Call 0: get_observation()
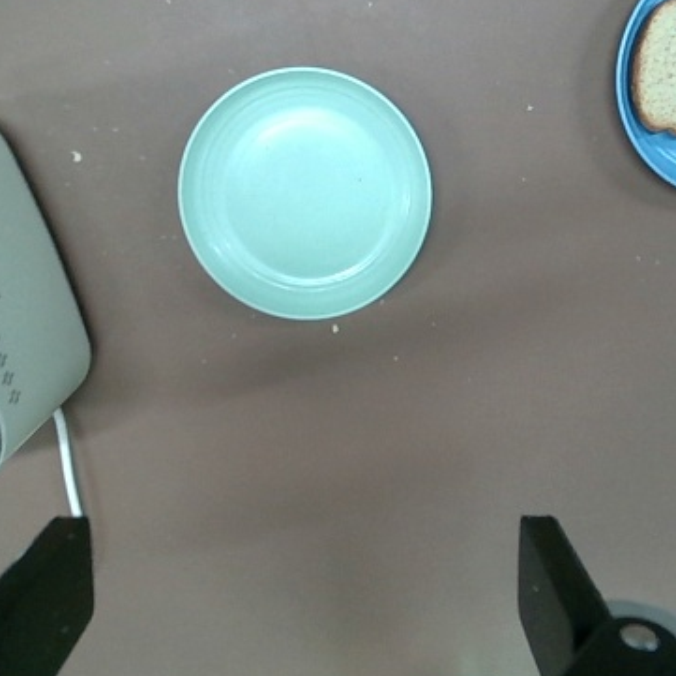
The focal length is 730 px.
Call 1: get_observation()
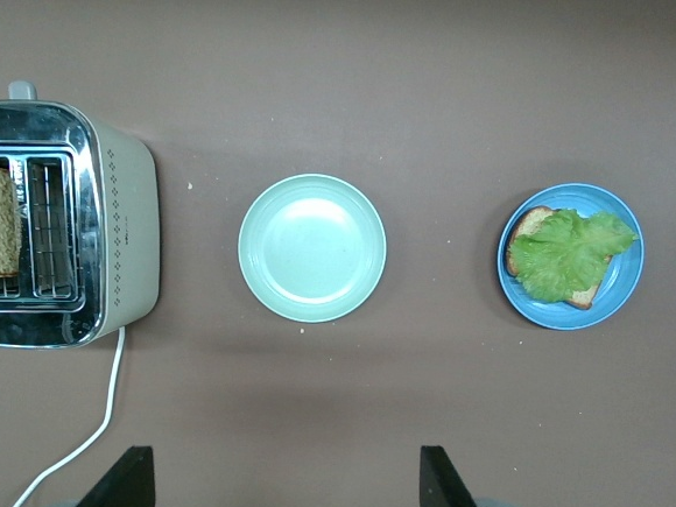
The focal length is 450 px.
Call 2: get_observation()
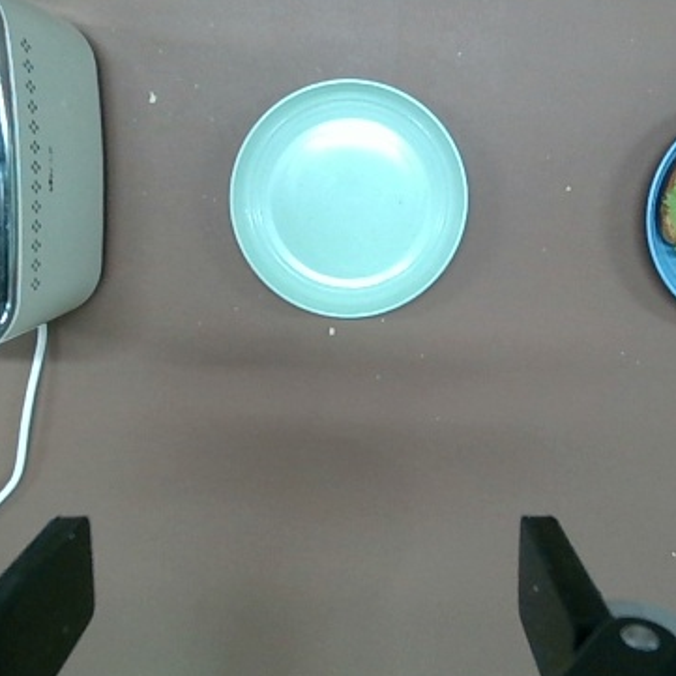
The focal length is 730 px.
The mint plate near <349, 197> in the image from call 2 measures 19.9 cm across.
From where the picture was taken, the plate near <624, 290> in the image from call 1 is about 60.9 cm away.
